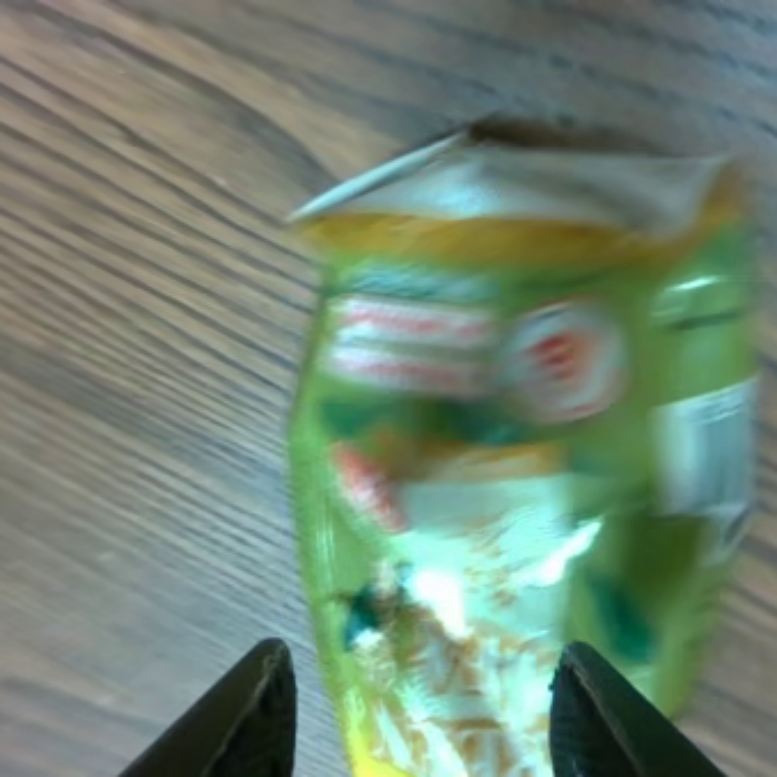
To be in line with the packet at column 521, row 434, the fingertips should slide 15mm to the right.
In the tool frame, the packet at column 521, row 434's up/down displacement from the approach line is 23mm up.
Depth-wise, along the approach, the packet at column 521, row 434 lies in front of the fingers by 26mm.
